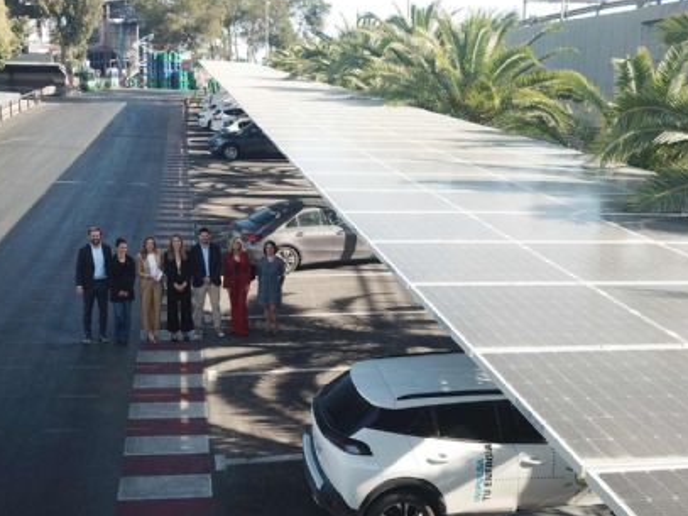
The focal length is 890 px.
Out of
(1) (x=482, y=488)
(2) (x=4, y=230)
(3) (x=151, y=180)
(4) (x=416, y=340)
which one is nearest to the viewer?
(1) (x=482, y=488)

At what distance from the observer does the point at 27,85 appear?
77.4 metres

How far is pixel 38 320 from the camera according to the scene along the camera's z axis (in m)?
15.0

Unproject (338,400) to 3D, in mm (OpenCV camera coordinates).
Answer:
(-54, 1415, 8874)

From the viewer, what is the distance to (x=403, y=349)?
46.9 ft

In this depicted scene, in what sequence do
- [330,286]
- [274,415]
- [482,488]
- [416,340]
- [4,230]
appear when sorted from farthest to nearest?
[4,230], [330,286], [416,340], [274,415], [482,488]

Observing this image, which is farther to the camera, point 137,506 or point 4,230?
point 4,230

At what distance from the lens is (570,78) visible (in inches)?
773

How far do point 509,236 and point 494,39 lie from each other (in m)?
15.6

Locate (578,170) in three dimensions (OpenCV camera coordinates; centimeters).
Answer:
(414, -155, 1588)

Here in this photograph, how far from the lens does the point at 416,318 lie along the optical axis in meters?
16.1

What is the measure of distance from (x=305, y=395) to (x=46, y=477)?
387 centimetres

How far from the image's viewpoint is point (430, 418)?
8423 mm

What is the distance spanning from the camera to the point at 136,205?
26.1 m

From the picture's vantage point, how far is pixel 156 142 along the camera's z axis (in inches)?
1671

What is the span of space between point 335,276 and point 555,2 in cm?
4266

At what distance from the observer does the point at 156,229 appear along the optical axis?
899 inches

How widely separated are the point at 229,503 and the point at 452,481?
2361mm

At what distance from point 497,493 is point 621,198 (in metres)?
6.06

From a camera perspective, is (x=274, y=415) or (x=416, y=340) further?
(x=416, y=340)

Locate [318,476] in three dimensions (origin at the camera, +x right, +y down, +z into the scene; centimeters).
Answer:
(-25, 212, 865)

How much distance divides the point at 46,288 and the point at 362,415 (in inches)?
412

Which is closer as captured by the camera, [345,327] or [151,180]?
[345,327]
